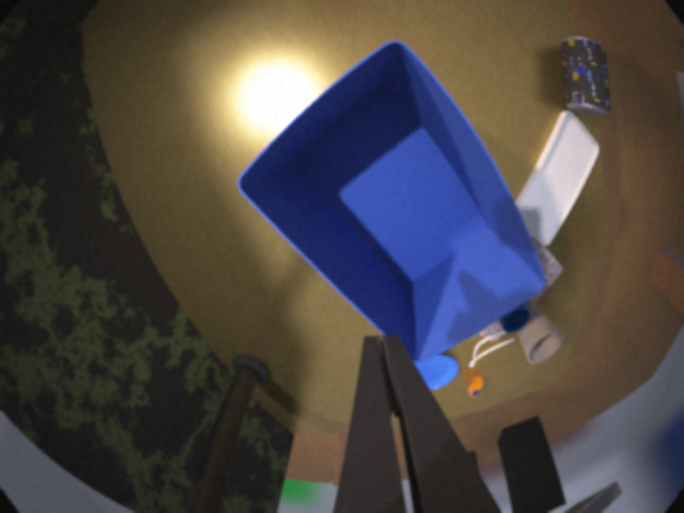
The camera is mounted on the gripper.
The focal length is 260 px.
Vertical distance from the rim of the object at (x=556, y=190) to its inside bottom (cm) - 1.1 cm
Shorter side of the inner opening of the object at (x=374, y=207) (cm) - 16.5 cm
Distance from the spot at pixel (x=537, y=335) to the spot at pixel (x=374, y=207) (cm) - 32.2 cm
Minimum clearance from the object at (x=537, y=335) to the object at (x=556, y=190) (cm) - 10.7 cm
